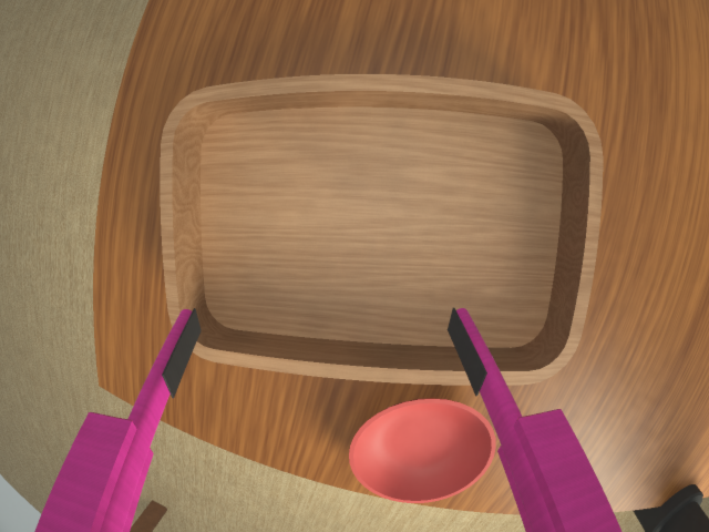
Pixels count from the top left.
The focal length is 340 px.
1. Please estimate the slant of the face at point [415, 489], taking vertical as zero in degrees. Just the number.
37
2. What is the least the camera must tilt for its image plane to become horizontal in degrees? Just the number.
13
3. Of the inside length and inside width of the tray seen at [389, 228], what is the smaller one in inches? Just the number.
5.2
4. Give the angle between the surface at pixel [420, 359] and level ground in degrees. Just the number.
90
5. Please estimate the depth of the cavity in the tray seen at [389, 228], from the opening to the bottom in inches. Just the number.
1.2
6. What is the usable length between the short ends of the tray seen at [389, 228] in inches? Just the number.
8.4
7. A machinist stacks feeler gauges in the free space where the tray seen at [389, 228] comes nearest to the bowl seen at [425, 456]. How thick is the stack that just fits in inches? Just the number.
0.7
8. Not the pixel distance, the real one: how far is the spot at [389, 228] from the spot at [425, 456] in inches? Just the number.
6.4
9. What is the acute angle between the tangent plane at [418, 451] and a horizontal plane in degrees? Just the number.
0
